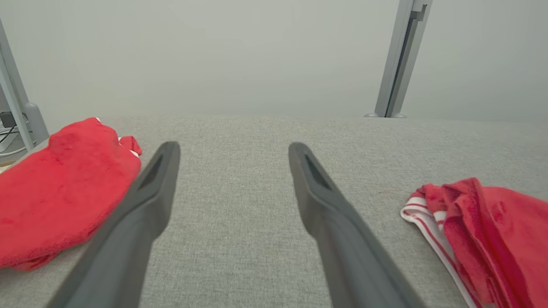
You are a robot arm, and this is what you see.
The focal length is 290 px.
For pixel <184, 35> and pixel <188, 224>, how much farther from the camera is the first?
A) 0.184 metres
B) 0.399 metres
B) 0.399 metres
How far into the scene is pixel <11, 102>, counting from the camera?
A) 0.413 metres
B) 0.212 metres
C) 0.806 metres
C) 0.806 metres
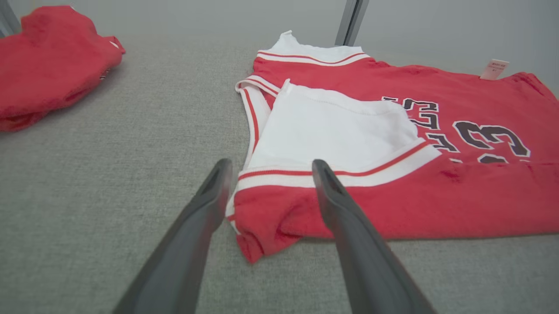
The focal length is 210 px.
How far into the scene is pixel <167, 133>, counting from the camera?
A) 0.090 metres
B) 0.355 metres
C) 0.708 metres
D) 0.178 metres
D) 0.178 metres
